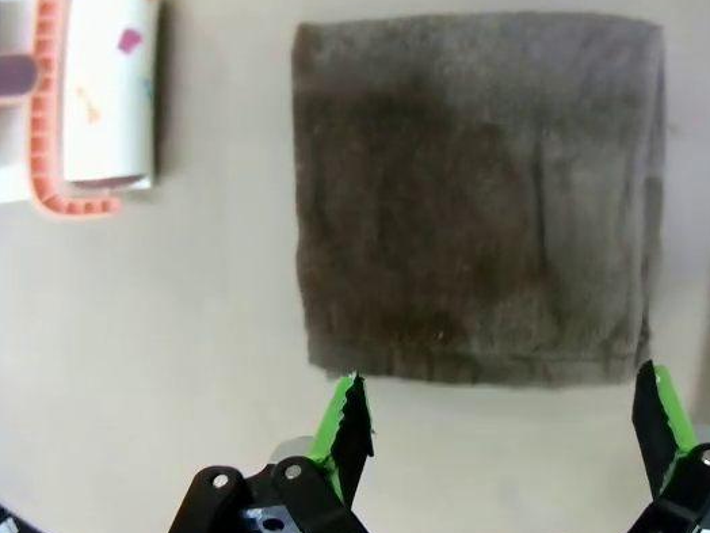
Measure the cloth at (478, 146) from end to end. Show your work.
True size ≈ 15.5 cm
Edge pixels: (478, 14), (478, 383)
Size in the image = 383 - 14 = 369 px
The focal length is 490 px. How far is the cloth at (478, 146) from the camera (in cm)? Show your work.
Depth = focal length · true size / size in the image = 490 · 15.5 / 369 = 20.6 cm
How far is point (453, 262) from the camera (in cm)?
20.4
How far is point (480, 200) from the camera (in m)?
0.199
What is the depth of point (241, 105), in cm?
22.5
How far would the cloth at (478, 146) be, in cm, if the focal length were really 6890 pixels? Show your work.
Depth = focal length · true size / size in the image = 6890 · 15.5 / 369 = 289.4 cm
